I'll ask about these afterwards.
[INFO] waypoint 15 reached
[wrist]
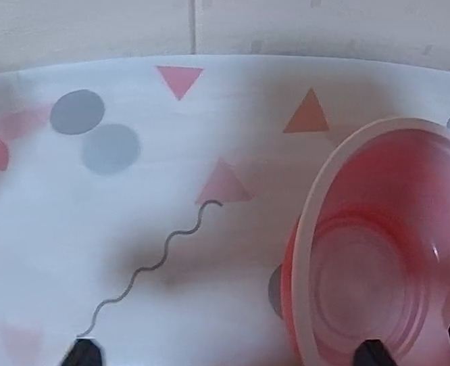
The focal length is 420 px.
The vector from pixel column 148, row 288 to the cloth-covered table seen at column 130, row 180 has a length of 54 millimeters.
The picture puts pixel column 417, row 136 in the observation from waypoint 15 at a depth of 139 millimeters.
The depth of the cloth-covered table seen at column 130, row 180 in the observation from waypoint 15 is 195 millimeters.
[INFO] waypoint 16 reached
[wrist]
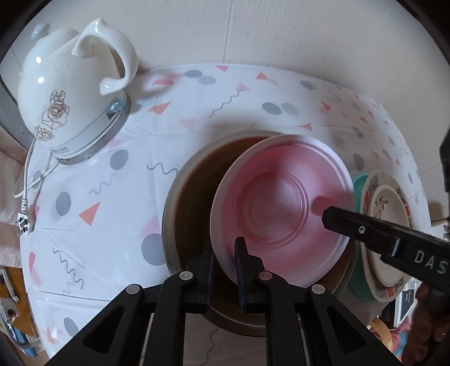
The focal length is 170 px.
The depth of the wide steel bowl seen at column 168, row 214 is 115 millimeters.
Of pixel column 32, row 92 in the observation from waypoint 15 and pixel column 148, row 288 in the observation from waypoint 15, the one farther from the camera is pixel column 32, row 92 in the observation from waypoint 15.
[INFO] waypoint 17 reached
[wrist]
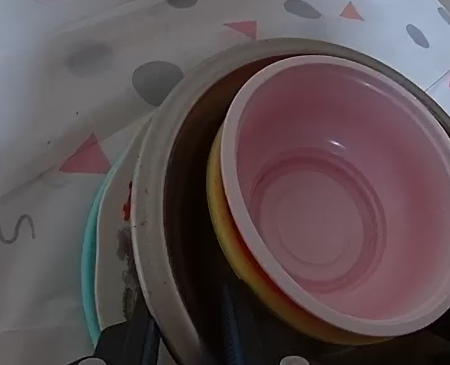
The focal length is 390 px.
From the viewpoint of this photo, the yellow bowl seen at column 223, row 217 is 118 millimeters away.
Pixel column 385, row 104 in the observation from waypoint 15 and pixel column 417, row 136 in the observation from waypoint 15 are 97 millimeters apart.
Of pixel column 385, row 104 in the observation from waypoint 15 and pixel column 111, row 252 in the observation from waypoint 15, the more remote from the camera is pixel column 385, row 104 in the observation from waypoint 15.
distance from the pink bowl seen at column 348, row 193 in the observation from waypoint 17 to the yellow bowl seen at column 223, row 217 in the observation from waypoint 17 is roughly 87 millimeters
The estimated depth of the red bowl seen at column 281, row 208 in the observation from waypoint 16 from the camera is 156 millimeters.
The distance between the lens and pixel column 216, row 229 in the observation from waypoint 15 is 185 millimeters.
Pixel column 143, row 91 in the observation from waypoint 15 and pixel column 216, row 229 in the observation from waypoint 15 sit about 90 millimeters from each other.
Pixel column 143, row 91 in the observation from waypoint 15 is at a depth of 222 millimeters.
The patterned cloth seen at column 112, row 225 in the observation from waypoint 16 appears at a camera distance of 151 millimeters.
